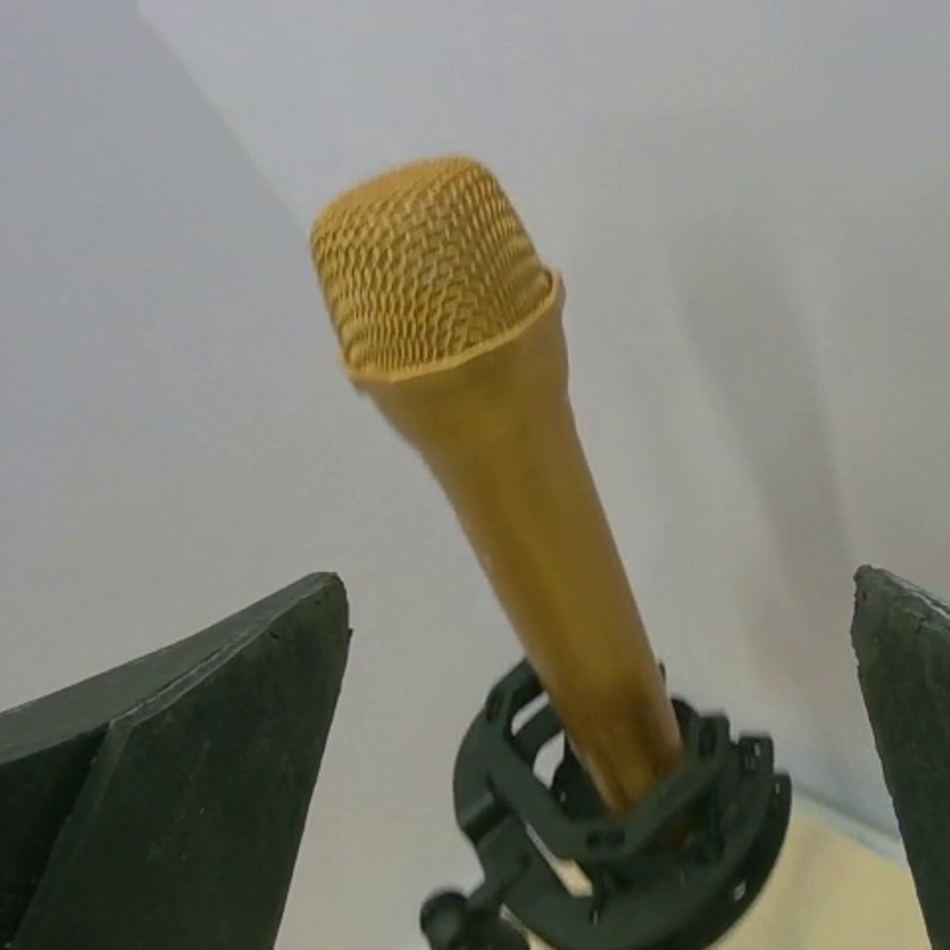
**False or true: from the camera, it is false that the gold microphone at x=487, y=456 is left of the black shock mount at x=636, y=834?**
false

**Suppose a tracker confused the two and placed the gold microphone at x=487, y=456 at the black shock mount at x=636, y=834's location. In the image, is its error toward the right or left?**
right

